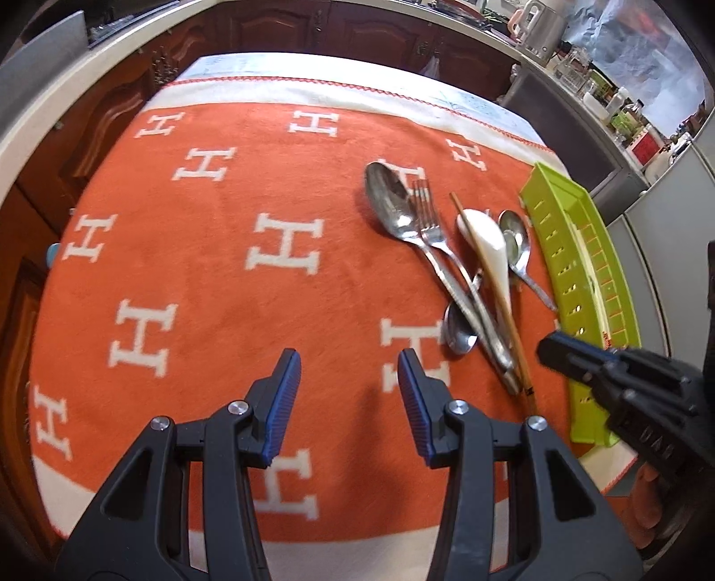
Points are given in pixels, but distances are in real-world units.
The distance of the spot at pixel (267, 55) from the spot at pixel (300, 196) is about 35 cm.
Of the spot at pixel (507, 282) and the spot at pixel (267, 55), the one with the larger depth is the spot at pixel (267, 55).
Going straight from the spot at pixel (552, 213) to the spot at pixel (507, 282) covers 11 cm.
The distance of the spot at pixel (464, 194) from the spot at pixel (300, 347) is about 20 cm.
